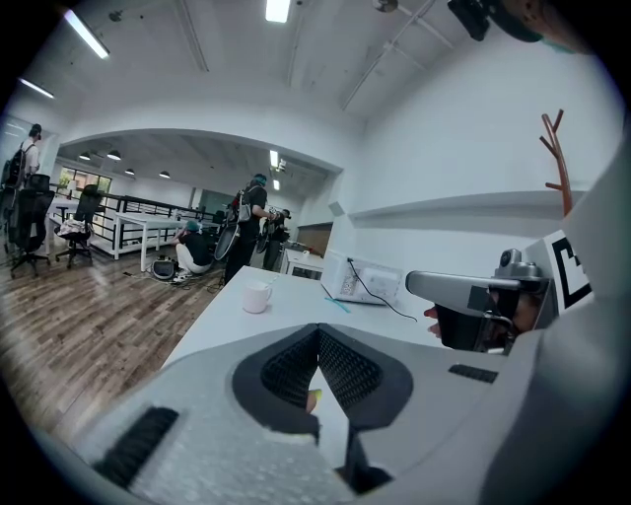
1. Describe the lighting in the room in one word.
Bright
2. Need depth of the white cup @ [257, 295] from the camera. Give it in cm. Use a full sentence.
From the viewpoint of this photo, the white cup @ [257, 295] is 46.6 centimetres away.
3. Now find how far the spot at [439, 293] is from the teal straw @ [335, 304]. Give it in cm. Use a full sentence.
A straight line from the teal straw @ [335, 304] to the spot at [439, 293] would be 68.0 centimetres long.
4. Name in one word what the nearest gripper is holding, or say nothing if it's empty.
Nothing
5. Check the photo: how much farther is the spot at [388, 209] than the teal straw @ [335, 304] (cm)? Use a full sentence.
The depth gap between the teal straw @ [335, 304] and the farther spot at [388, 209] is 53.2 centimetres.
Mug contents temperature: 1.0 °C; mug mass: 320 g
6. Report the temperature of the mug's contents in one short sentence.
The mug's contents are at 1.0 °C.
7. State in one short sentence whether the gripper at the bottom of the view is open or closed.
The gripper is open.
